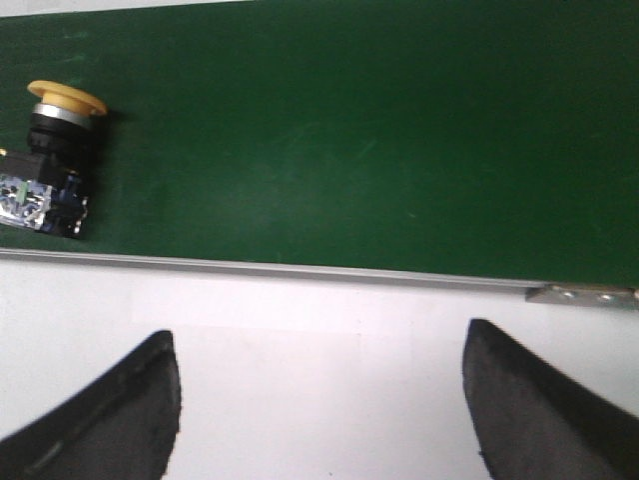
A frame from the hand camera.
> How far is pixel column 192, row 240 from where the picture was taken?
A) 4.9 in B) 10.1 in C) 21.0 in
B)
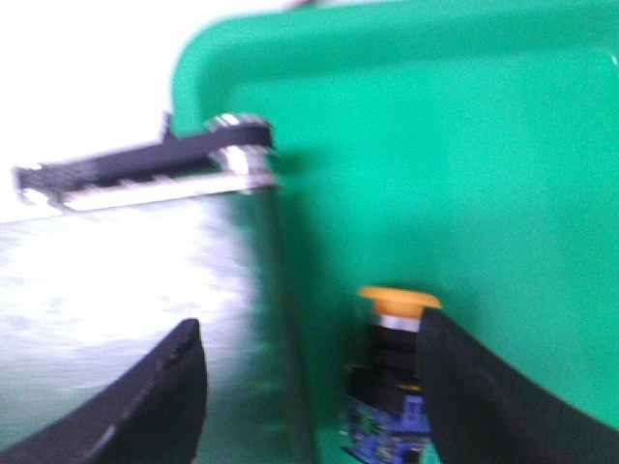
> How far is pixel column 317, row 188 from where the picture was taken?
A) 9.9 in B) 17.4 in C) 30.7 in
A)
